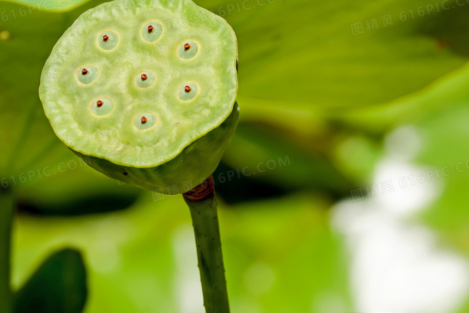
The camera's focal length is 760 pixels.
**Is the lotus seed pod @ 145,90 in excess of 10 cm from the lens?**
Yes.

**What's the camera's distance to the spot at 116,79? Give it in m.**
Approx. 0.26 m.

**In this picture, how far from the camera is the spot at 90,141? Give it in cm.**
Approx. 24 cm.

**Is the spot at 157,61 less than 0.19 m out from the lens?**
No.

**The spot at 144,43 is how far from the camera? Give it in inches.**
Approx. 10 in.

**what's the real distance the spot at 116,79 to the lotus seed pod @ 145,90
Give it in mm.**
Approx. 12 mm.

